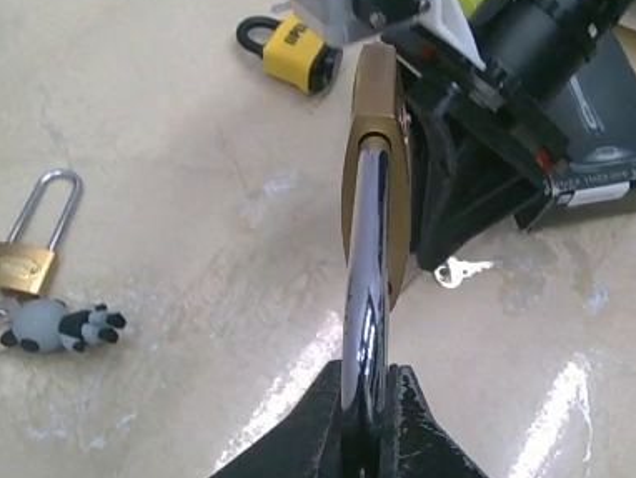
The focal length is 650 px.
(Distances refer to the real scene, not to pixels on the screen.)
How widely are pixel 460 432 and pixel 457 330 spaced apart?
59 mm

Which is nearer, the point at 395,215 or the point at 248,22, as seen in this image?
the point at 395,215

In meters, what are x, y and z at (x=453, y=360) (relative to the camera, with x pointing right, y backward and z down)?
(0.078, -0.366, 0.070)

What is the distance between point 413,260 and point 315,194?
73mm

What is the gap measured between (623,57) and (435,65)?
211 millimetres

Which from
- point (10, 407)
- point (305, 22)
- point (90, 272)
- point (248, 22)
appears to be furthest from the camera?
point (248, 22)

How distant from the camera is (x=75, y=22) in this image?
448 mm

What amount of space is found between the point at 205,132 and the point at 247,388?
16.4cm

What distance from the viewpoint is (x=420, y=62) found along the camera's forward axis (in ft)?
0.923

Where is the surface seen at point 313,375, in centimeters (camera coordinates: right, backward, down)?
(-0.2, -35.6, 7.5)

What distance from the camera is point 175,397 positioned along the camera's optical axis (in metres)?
0.345

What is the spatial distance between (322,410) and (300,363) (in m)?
0.249

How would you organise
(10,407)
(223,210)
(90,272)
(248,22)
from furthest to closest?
(248,22) → (223,210) → (90,272) → (10,407)

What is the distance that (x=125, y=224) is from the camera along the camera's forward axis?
0.387 meters

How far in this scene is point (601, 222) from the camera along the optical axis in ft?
1.371

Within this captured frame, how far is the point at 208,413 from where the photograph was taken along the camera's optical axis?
0.342 metres

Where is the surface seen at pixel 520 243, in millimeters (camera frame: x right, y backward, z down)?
(129, -404, 3)

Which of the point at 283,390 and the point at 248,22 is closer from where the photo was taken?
the point at 283,390

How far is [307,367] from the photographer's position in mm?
358

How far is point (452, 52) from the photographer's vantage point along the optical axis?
0.268 meters

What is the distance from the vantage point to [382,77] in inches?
6.14

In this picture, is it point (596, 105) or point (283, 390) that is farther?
point (596, 105)

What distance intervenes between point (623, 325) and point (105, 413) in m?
0.304
